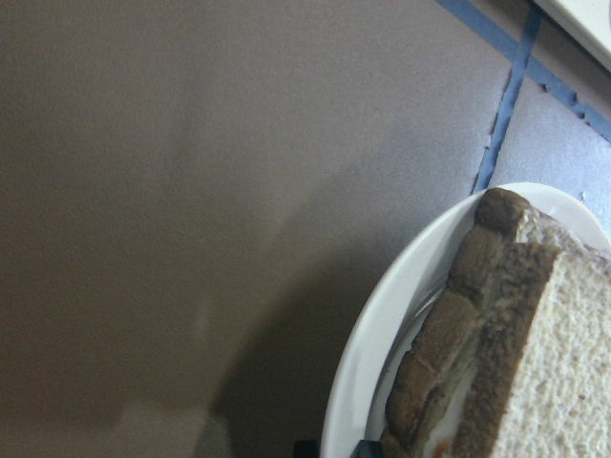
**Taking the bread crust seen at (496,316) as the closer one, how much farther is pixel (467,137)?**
Estimated 6.3 cm.

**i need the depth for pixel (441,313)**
15.3 cm.

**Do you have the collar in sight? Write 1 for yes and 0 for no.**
0

